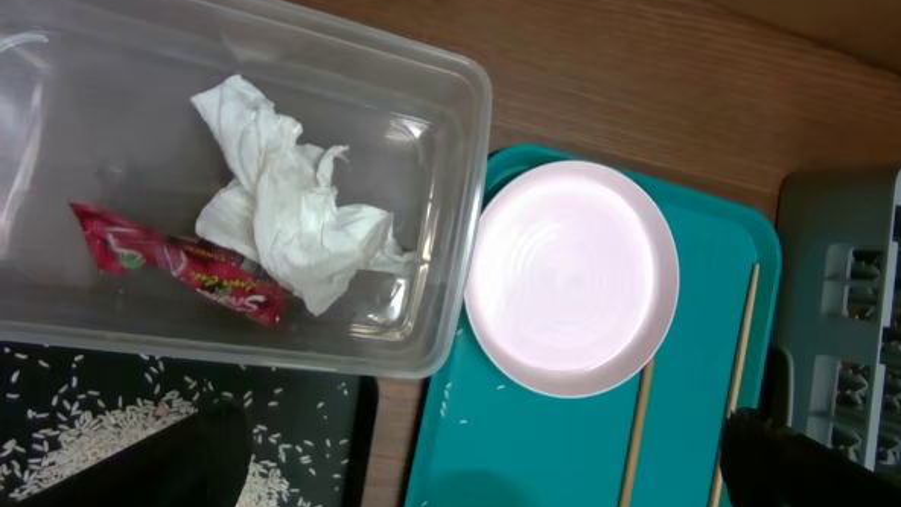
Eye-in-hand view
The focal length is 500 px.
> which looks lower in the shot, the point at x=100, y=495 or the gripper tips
The point at x=100, y=495 is lower in the shot.
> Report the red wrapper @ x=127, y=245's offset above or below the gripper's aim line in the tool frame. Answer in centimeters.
Move the gripper 5.6 centimeters down.
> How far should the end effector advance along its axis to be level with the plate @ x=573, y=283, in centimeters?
28.5 centimeters forward.
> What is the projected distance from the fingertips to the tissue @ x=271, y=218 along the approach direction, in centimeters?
About 20.8 centimeters.
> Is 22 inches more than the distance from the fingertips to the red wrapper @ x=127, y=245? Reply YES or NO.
YES.
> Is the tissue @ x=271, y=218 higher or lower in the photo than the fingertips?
In the photo, the tissue @ x=271, y=218 appears higher than the fingertips.
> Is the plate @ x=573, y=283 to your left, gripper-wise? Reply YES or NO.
NO.
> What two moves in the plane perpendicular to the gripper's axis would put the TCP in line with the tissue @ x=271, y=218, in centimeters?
You'd move 13.3 centimeters left and 4.1 centimeters down.
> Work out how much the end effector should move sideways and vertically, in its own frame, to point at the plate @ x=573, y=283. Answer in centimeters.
It's 6.8 centimeters right and 13.0 centimeters down in the gripper's frame.
